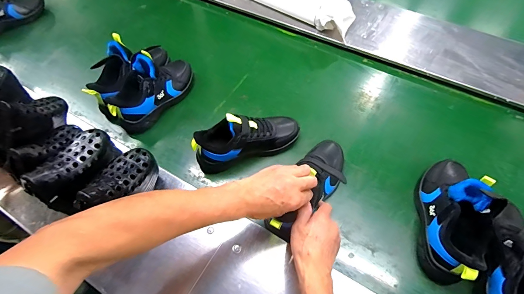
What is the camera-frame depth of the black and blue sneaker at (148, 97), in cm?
66.2
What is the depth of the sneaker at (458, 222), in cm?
50.1
